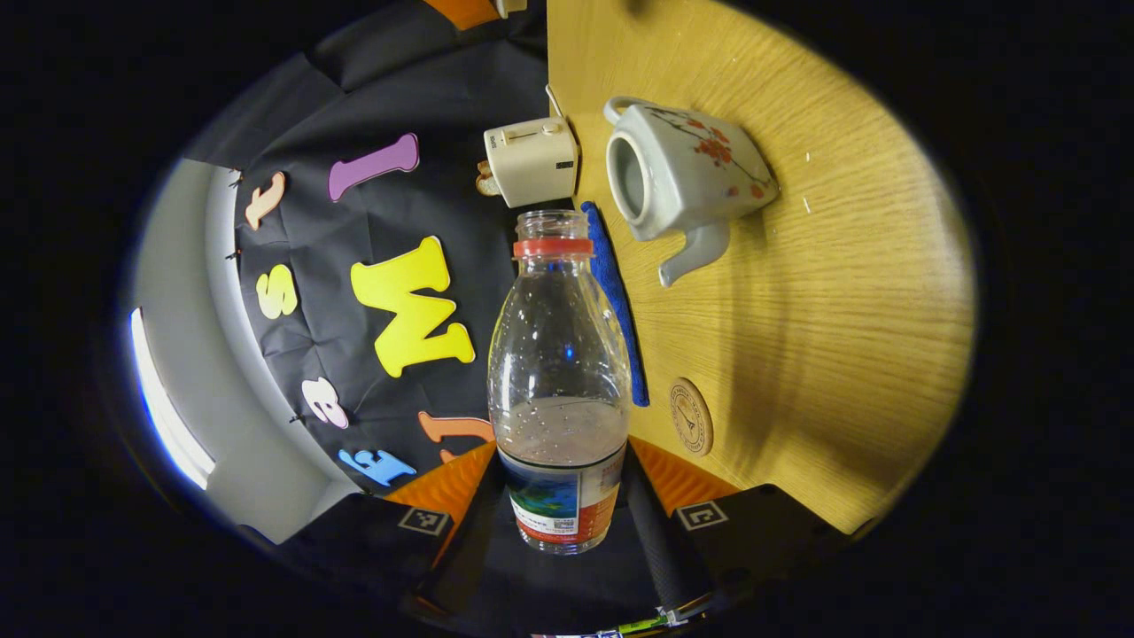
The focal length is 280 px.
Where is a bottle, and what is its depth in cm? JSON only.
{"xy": [556, 353], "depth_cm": 9.1}
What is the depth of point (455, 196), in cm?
56.5
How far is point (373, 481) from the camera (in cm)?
74.0
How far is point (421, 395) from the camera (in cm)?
65.1
